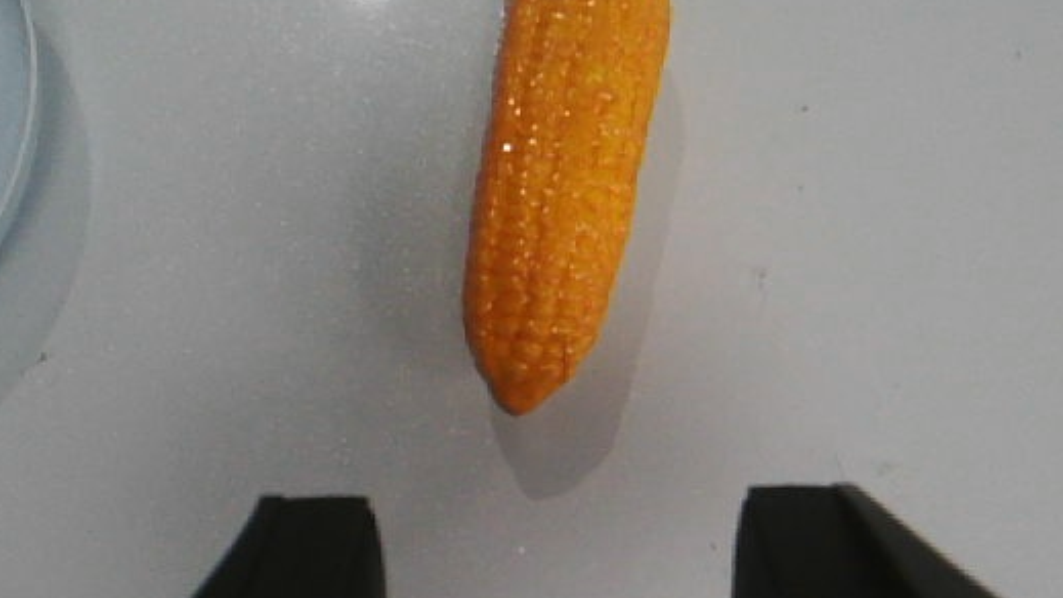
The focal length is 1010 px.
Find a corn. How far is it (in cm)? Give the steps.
Pixel: (586, 31)
Edge pixels: (484, 150), (636, 173)
Size in pixels = sqrt((636 - 484)^2 + (173 - 150)^2) = 154 px
True size ≈ 3.9 cm
Depth = focal length * true size / size in pixels = 1010 * 3.9 / 154 = 25.6 cm
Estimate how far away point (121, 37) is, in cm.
30.2
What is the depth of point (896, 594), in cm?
9.0
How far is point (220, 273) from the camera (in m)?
0.284
